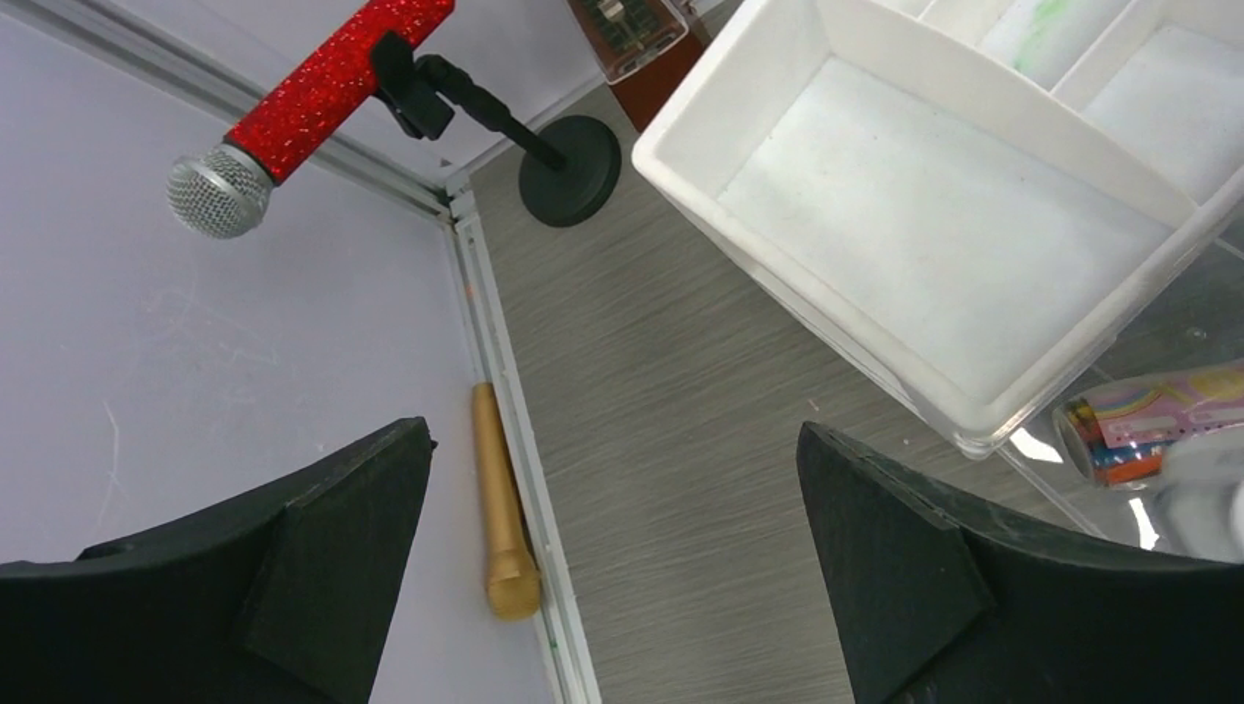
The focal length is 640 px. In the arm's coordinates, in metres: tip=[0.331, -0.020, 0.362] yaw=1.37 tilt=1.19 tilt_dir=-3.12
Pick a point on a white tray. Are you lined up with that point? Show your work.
White tray: at (952, 162)
Going straight down, the gripper lands at: (854, 490)
Gap right in the image ~ 0.084 m
Gap up in the image ~ 0.121 m
Image right, in the arm's axes = (cos(yaw), sin(yaw)) = (cos(1.37), sin(1.37)) = (0.199, 0.980)
Image up, in the arm's axes = (-sin(yaw), cos(yaw)) = (-0.980, 0.199)
Move = gap right * image right + gap up * image up = 0.084 * (0.199, 0.980) + 0.121 * (-0.980, 0.199) = (-0.102, 0.106) m
Goal = tip + move = (0.331, -0.020) + (-0.102, 0.106) = (0.229, 0.086) m
Length of the move = sqrt((-0.102)**2 + 0.106**2) = 0.147 m
Lined up (within 0.02 m)? 0.147 >= 0.02, so no
